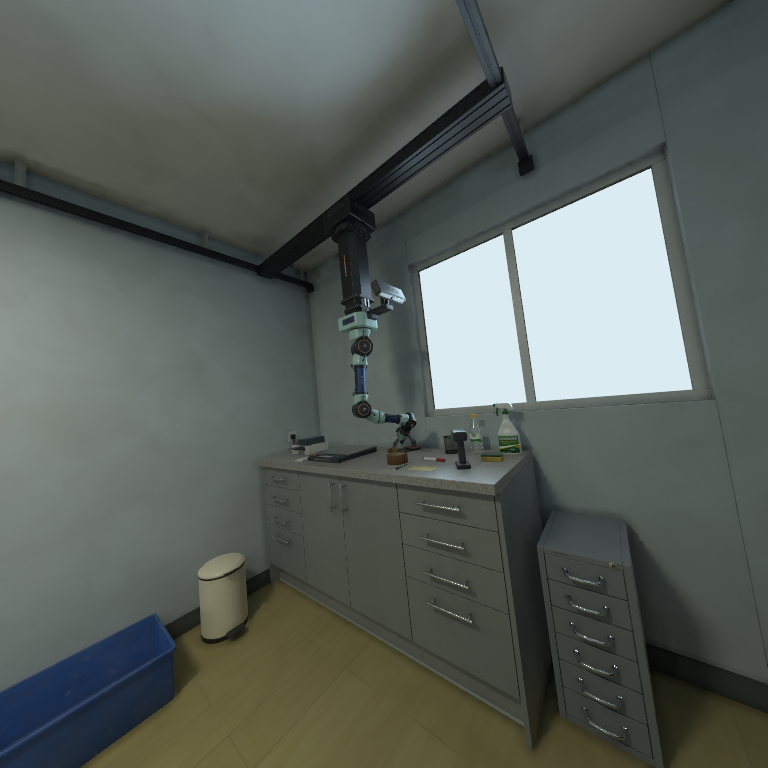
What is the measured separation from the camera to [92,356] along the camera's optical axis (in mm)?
1492

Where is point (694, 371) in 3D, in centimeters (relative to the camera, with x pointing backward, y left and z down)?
(-112.5, -127.4, -5.1)

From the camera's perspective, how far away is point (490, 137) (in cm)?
147.6

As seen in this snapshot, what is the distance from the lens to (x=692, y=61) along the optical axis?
1.090 metres

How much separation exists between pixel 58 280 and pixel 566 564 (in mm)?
2697

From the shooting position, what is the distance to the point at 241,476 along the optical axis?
199.8cm

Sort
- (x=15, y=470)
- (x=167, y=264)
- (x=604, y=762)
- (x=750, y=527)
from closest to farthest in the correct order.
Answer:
(x=604, y=762)
(x=750, y=527)
(x=15, y=470)
(x=167, y=264)

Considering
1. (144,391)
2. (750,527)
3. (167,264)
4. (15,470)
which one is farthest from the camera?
(167,264)

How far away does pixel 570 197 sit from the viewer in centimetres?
138.7

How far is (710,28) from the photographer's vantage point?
3.479ft

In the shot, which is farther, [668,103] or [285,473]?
[285,473]

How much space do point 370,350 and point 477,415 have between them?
29.33 inches

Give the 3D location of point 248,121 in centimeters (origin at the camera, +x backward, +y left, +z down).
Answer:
(-127.4, 62.9, -121.9)

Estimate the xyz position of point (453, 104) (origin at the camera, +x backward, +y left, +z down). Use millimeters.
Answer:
(-1291, -327, -1315)

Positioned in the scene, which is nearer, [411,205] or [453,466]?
[453,466]

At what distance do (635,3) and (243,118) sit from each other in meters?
1.598

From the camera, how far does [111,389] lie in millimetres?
1533

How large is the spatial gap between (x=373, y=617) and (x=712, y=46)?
283.8 cm

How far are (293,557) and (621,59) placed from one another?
3110 millimetres

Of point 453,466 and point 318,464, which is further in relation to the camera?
point 318,464

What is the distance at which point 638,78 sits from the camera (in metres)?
1.189

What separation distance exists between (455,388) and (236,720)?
1.863 m

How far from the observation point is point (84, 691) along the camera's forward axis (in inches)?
50.71
